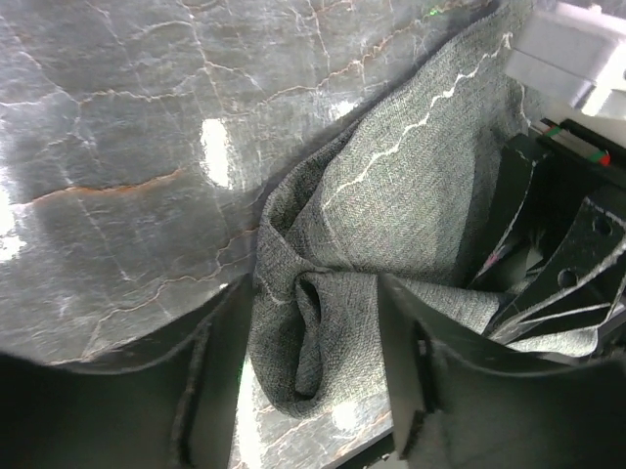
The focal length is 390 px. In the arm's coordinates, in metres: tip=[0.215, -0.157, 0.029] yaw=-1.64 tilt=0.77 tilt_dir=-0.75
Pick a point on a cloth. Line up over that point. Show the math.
Cloth: at (392, 197)
Spot straight below the gripper: (302, 276)
Offset right in the picture ≈ 0.057 m
Offset up in the picture ≈ 0.024 m
Picture right, in the arm's axes = (cos(yaw), sin(yaw)) = (cos(-1.64), sin(-1.64)) = (-0.069, -0.998)
Picture up, in the arm's axes = (-sin(yaw), cos(yaw)) = (0.998, -0.069)
Move = offset right × picture right + offset up × picture up = 0.057 × (-0.069, -0.998) + 0.024 × (0.998, -0.069) = (0.020, -0.059) m
New position = tip + move = (0.215, -0.157) + (0.020, -0.059) = (0.235, -0.216) m
Distance to move = √(0.020² + (-0.059)²) = 0.062 m
Lined up before the move (within 0.02 m)? 0.062 ≥ 0.02, so no
